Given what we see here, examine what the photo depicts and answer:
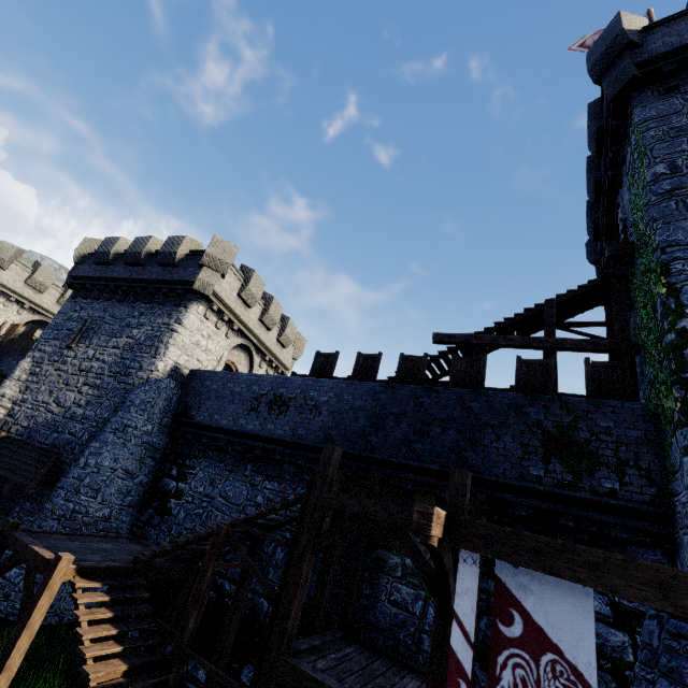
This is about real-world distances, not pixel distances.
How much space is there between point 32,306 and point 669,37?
128ft

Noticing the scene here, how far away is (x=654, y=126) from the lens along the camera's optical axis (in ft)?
32.8

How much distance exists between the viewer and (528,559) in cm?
428

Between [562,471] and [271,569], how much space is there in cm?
915

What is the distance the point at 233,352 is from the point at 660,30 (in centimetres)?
2224

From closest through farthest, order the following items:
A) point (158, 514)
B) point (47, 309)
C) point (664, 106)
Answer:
point (664, 106), point (158, 514), point (47, 309)

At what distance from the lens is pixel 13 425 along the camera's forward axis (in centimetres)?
1650

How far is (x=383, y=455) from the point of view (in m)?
10.8

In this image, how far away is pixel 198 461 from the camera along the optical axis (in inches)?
578

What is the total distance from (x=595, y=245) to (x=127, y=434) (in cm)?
2541

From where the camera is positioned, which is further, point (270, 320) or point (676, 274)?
point (270, 320)

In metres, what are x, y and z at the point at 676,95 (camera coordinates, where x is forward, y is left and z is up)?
(10.15, -9.82, 7.34)

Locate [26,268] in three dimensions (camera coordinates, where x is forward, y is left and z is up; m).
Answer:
(26.45, 24.43, 5.83)

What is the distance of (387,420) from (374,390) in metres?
1.23

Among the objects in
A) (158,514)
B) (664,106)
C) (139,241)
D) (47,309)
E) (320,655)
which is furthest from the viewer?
(47,309)

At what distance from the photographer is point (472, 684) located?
7.48 metres

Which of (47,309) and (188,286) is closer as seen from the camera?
(188,286)

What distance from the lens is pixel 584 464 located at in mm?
8531

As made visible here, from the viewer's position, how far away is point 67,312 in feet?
65.1

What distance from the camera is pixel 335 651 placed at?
774 cm

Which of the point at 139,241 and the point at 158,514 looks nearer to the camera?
the point at 158,514

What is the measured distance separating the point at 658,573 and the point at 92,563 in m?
11.0

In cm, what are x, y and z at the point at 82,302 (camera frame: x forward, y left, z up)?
(1989, 1514, 239)
